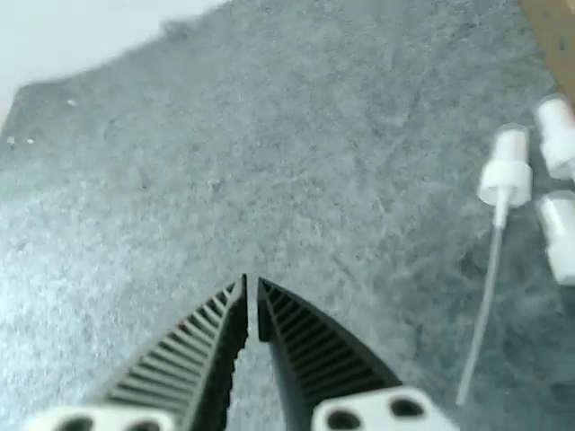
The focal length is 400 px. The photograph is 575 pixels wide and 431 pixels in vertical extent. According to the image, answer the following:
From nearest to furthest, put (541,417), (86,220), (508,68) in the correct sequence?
(541,417)
(508,68)
(86,220)

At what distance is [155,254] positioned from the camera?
0.897 feet

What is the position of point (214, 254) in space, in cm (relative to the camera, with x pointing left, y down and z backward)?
(4.5, 2.2, -25.4)

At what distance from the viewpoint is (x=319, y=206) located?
23.9 cm

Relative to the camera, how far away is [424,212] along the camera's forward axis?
211 mm

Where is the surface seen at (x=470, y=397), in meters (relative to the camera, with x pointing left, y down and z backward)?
(-0.081, 0.079, -0.179)

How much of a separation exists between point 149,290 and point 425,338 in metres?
0.17

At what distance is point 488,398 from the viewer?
0.18m

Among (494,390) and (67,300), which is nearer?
(494,390)

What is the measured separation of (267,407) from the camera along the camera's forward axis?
21.3 cm

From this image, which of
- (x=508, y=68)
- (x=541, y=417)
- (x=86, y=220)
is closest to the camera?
(x=541, y=417)

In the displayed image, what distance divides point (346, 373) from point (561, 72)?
0.700ft

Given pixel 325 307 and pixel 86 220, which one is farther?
pixel 86 220

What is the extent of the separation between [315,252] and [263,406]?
0.09 m

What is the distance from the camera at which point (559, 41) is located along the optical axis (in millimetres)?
212

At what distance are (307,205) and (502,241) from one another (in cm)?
10.5

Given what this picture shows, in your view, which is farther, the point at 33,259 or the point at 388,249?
the point at 33,259

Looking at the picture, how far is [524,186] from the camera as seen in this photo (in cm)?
19.5

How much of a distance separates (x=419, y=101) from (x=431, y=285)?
11.0 centimetres

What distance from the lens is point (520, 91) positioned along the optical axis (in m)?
0.22

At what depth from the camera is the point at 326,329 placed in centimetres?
10.0

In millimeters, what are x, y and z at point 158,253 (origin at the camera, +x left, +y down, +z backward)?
(86, 23, -272)

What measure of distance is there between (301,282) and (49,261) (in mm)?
217
